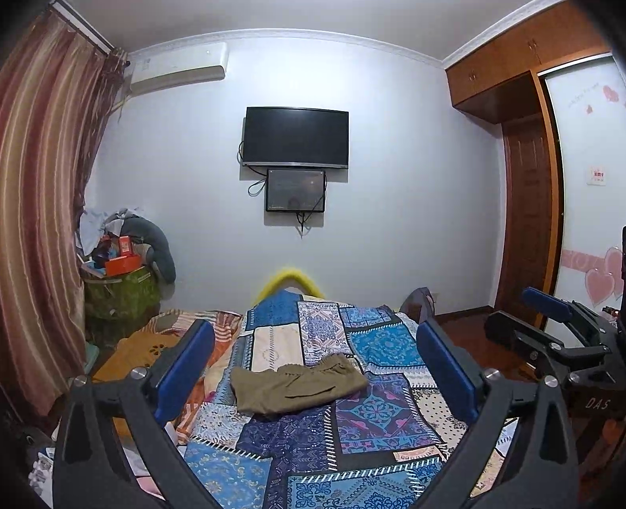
Input: Any idea how far the TV at [296, 137] is from the olive pants at [296, 386]? A rough figure will do. Answer in a sentence.
Output: A string stretched from the TV at [296, 137] to the olive pants at [296, 386] would measure 1.5 metres.
Input: Give the 3D distance separating the spot at [265, 137] and the patchwork bed cover at [354, 445]. A rough figure will do. Answer in a sentence.
Output: The direct distance between the spot at [265, 137] and the patchwork bed cover at [354, 445] works out to 1.7 metres.
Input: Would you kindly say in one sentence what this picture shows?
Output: It shows a bedroom seen from behind black and blue gripper arms, with a garment lying on a bed ready to be handled.
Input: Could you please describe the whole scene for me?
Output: This is a bedroom with a bed in the foreground, draped in a patterned cover, and a folded garment lying on it. Dark screens and an air conditioner are mounted on the pale walls, with a long curtain on the left and wooden cabinets on the right. Black gripper arms with blue pads reach in from the lower edges.
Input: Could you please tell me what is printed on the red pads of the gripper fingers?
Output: The pads are blue, with no visible print.
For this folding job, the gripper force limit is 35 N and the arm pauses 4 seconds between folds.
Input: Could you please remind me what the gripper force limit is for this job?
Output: The gripper force limit is 35 N.
Input: Compute the depth of the patchwork bed cover at [354, 445] in camera coordinates. A rough figure will do. Answer in a sentence.
Output: Measured from the camera, the patchwork bed cover at [354, 445] is 0.3 metres away.
